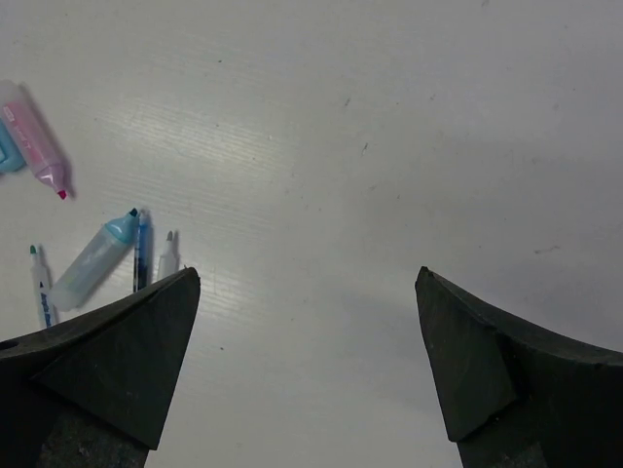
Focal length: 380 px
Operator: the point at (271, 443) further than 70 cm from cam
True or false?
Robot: False
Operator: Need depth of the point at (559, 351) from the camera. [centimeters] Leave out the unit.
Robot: 7.2
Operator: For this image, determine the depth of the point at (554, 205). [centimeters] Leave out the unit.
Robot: 27.0
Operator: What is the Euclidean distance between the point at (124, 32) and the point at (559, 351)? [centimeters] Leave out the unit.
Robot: 35.0
